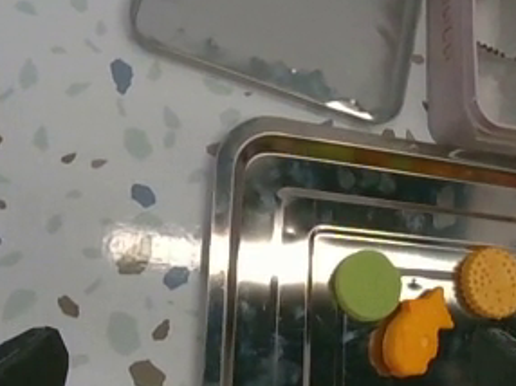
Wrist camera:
6cm wide hole, the green disc @ <367, 280> pass or not
(1) No
(2) Yes
2
camera to the green disc @ <367, 280> distance pls
(1) 23.5cm
(2) 43.9cm
(3) 82.2cm
2
